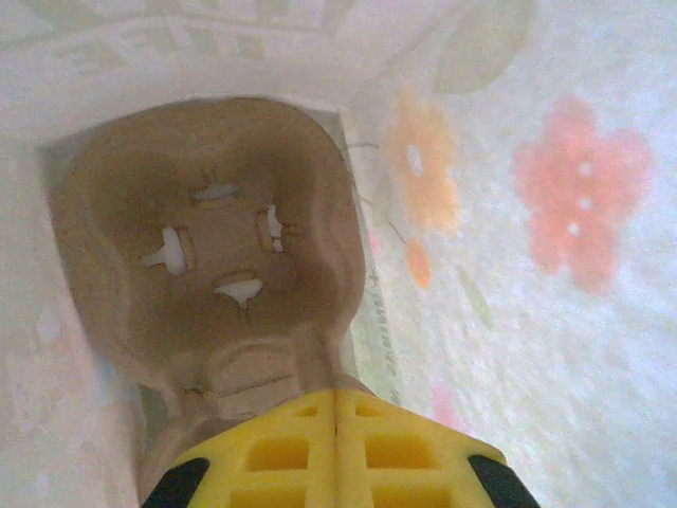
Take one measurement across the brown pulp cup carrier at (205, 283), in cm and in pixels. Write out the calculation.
Physical size ≈ 10.1 cm
Endpoints: (83, 325), (358, 232)
Size in pixels = √((358 - 83)² + (325 - 232)²) = 290 px
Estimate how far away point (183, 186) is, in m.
0.16
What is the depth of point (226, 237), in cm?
16.8
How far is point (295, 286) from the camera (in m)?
0.17
